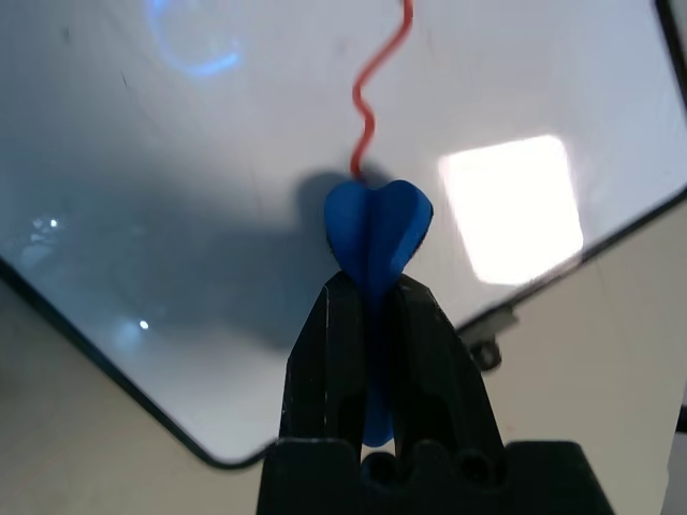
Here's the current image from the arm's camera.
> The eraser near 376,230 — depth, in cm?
~11.7 centimeters
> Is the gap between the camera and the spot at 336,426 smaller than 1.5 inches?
no
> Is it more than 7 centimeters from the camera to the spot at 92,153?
yes
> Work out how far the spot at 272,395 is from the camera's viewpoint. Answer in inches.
~5.9 inches
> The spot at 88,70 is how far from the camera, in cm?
~11.3 centimeters
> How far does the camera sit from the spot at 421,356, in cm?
~8.5 centimeters
